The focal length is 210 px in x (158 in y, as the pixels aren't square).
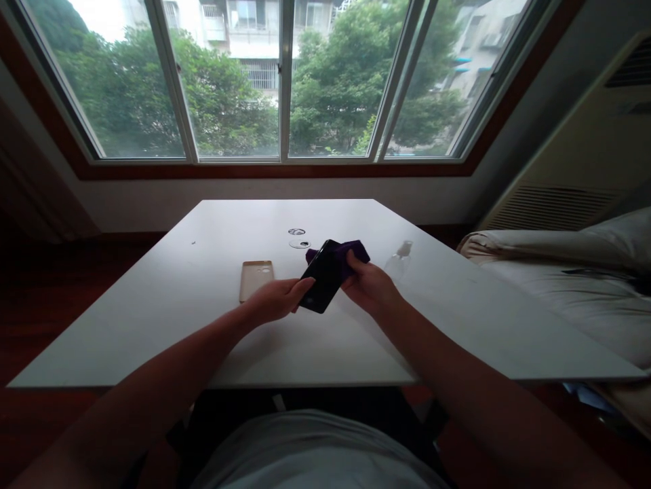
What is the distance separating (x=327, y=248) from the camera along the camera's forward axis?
390 mm

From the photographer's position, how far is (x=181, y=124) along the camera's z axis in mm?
1254

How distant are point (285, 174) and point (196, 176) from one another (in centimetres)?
74.2

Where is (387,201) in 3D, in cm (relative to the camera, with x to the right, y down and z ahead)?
(57.2, -55.4, 225.1)

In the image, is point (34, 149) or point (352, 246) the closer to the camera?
point (352, 246)

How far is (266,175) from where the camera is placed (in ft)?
5.537

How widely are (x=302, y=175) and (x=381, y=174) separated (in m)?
0.673

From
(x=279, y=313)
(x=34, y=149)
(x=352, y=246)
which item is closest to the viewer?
(x=279, y=313)

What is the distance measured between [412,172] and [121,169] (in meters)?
2.427

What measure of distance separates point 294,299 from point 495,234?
158.9 centimetres

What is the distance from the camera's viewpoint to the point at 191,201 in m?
1.752

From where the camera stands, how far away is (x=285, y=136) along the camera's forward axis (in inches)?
57.62

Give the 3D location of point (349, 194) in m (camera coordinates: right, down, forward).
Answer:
(0.201, -0.602, 2.032)

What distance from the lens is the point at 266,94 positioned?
597.9 cm

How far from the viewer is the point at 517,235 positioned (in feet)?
4.941

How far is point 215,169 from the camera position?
1.530 m

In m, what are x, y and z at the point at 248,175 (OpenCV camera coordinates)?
(-0.632, -0.766, 1.657)

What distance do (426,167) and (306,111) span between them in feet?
26.287

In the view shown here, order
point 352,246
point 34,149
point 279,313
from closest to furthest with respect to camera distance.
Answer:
1. point 279,313
2. point 352,246
3. point 34,149

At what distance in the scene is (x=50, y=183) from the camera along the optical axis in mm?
1230

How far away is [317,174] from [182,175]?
44.02 inches
